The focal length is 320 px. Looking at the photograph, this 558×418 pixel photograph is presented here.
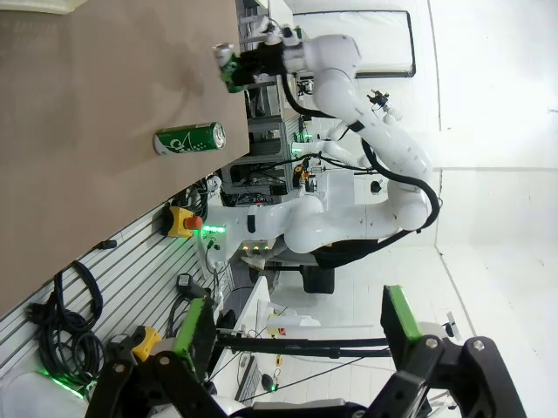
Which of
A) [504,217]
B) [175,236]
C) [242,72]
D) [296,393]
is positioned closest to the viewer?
[242,72]

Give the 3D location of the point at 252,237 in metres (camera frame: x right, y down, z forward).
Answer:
(-0.093, 0.074, 1.016)

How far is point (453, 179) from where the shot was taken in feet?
13.18

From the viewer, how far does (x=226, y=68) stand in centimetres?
71.6

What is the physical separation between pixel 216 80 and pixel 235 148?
0.24 metres

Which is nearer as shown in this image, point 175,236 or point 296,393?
point 175,236

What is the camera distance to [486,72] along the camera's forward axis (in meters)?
3.37

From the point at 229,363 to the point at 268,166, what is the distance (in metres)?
2.17

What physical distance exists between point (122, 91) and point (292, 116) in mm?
2454

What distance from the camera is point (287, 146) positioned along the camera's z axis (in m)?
2.60

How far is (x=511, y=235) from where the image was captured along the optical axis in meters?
4.02

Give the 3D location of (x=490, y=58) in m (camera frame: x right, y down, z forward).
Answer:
(2.885, -2.146, 3.282)

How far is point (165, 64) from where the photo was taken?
0.59m

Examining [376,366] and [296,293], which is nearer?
[376,366]

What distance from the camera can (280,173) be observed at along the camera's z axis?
304.8 centimetres

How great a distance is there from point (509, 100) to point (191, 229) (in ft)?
15.09

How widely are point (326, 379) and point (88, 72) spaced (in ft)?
8.51

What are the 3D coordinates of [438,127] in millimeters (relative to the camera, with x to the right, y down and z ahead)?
(2164, -1190, 3840)

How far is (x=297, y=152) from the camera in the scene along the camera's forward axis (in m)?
2.73

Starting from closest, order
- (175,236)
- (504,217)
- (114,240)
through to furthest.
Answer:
(114,240)
(175,236)
(504,217)

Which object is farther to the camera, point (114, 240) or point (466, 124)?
point (466, 124)

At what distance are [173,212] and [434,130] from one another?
4041 millimetres

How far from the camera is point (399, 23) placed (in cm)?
346.6
